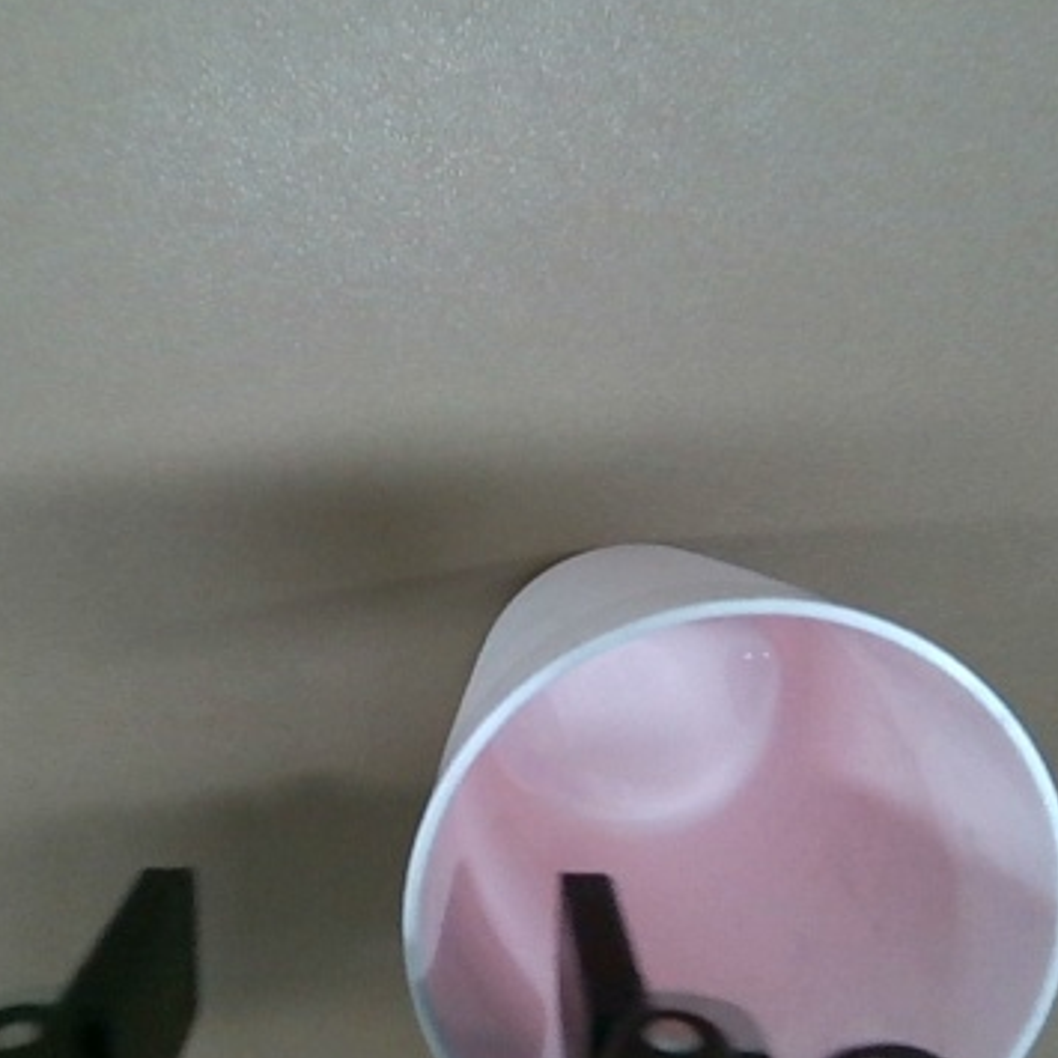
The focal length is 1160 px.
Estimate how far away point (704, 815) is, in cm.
20.5
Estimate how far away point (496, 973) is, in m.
0.156
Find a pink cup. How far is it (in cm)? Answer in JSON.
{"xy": [818, 812], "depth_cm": 18.2}
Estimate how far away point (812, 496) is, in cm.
20.7
